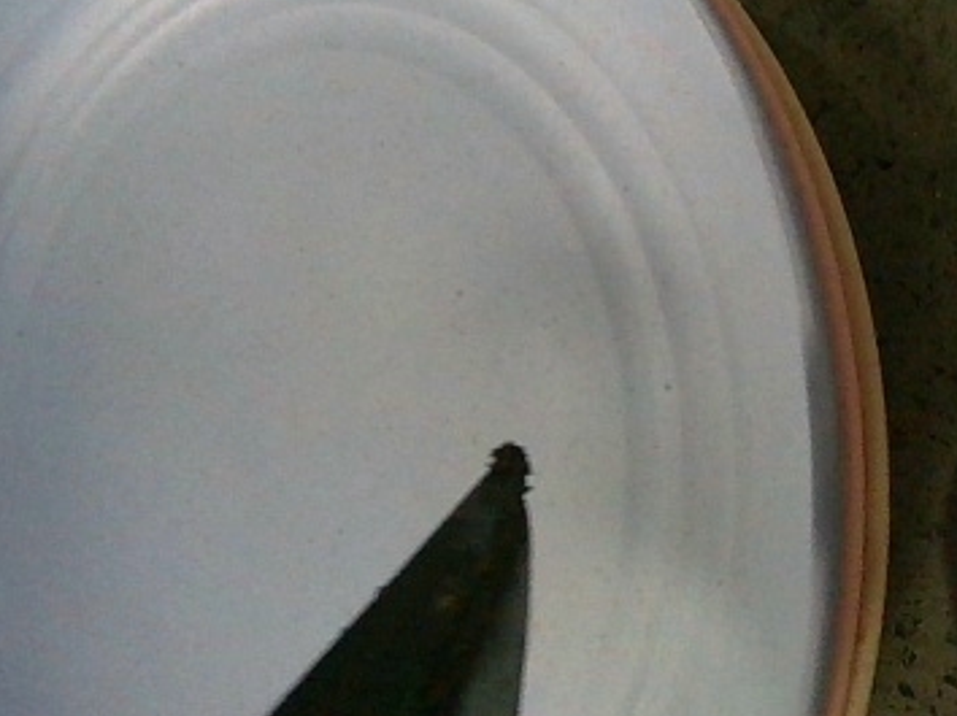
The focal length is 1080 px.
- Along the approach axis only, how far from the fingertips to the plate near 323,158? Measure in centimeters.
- 8.6 centimeters from the fingertips.
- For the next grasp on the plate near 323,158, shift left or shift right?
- Left!
